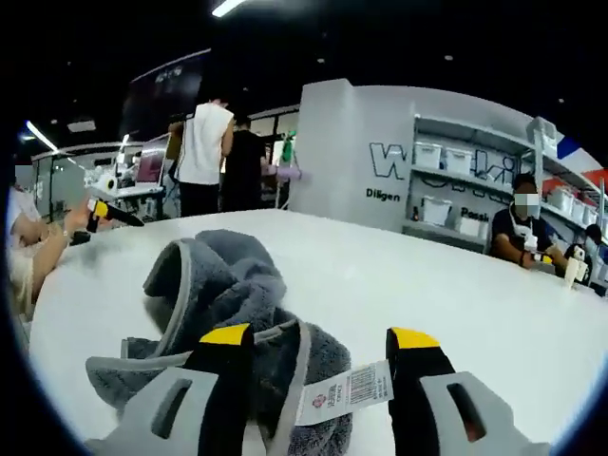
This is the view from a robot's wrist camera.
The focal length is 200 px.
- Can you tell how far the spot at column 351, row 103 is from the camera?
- Roughly 2.38 meters.
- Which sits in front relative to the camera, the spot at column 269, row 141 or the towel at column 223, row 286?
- The towel at column 223, row 286.
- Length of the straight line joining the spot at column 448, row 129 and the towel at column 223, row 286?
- Roughly 2.44 meters.
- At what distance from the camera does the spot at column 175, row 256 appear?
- Roughly 0.17 meters.
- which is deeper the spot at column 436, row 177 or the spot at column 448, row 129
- The spot at column 436, row 177.
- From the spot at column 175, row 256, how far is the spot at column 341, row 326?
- Roughly 0.21 meters.
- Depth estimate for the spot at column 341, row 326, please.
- Roughly 0.23 meters.
